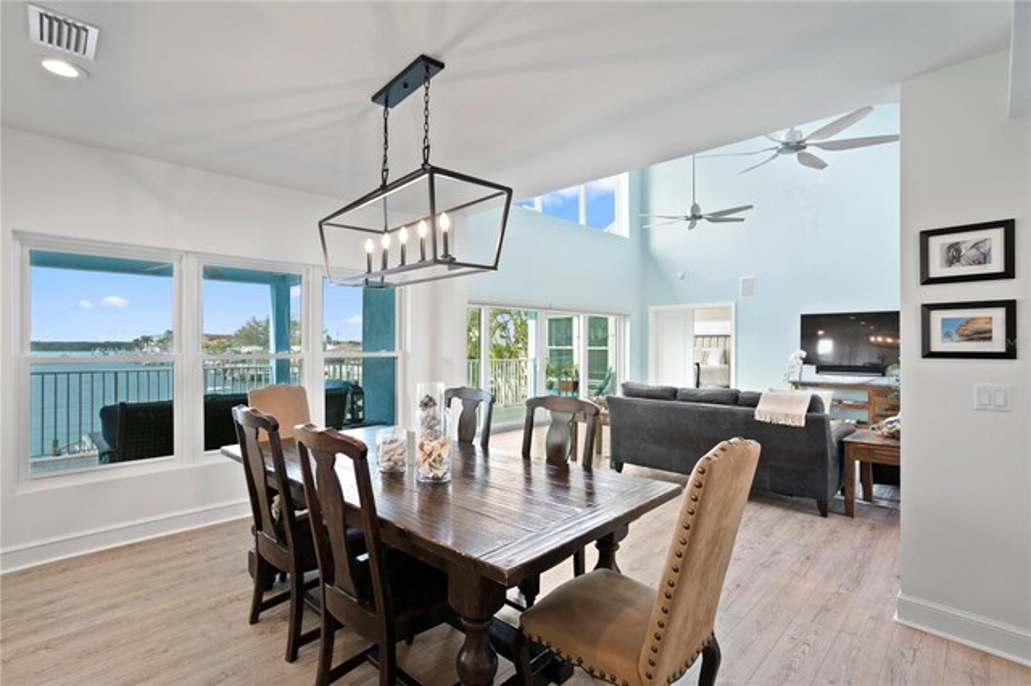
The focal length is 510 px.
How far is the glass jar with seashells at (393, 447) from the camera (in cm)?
244.1
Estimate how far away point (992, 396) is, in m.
2.24
